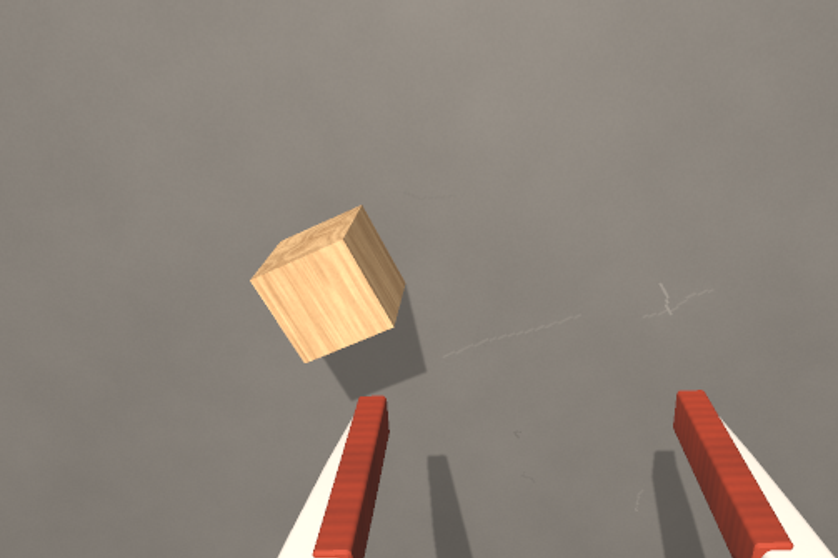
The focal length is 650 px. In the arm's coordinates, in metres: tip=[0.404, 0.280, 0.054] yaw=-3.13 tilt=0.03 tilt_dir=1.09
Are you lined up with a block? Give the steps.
Block: at (332, 285)
Spot straight below the gripper: (521, 314)
Error right in the image: about -0.045 m
Error up in the image: about 0.022 m
Image right, in the arm's axes = (cos(yaw), sin(yaw)) = (cos(-3.13), sin(-3.13)) = (-1.000, -0.012)
Image up, in the arm's axes = (-sin(yaw), cos(yaw)) = (0.012, -1.000)
Move = error right * image right + error up * image up = -0.045 * (-1.000, -0.012) + 0.022 * (0.012, -1.000) = (0.045, -0.021) m
Goal = tip + move = (0.404, 0.280) + (0.045, -0.021) = (0.449, 0.259) m
Length of the move = sqrt(0.045^2 + (-0.021)^2) = 0.050 m
Lined up (within 0.02 m)? 0.050 >= 0.02, so no
